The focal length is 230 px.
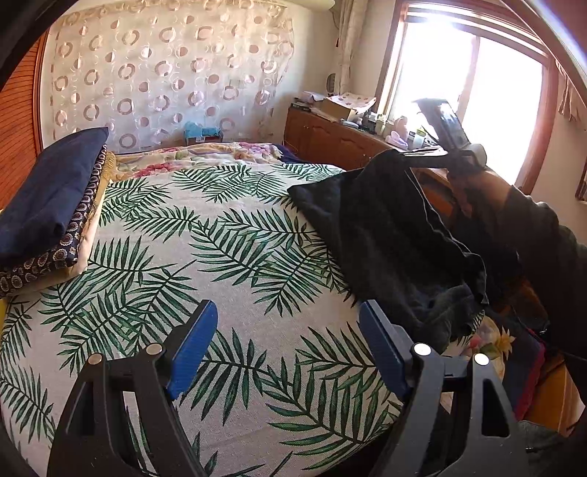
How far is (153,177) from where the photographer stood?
1.128 feet

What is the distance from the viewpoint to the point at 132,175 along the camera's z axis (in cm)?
81.9

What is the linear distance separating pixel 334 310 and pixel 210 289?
12.0cm

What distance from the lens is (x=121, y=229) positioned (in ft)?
0.76

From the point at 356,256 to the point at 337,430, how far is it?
19.0 centimetres

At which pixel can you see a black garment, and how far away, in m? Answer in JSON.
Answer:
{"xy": [382, 235], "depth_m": 0.290}

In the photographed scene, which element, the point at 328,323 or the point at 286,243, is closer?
the point at 328,323

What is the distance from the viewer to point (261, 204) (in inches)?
13.04

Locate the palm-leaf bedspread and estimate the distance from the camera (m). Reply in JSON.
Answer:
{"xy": [220, 257], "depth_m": 0.235}

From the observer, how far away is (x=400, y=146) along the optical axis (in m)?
1.37

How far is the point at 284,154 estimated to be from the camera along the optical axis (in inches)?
53.47

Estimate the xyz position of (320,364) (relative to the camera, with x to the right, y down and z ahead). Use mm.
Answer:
(26, 95, 166)

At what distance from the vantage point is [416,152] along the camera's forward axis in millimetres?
283

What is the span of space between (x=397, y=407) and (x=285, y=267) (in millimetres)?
180

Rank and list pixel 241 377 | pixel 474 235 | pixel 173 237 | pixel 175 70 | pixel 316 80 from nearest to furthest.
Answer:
pixel 241 377, pixel 173 237, pixel 474 235, pixel 175 70, pixel 316 80

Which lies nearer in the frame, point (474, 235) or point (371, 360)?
point (371, 360)

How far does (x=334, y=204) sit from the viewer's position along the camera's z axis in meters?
0.34

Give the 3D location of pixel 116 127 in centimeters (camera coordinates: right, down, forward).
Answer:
(-140.7, -98.2, 127.4)

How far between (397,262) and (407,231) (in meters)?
0.06
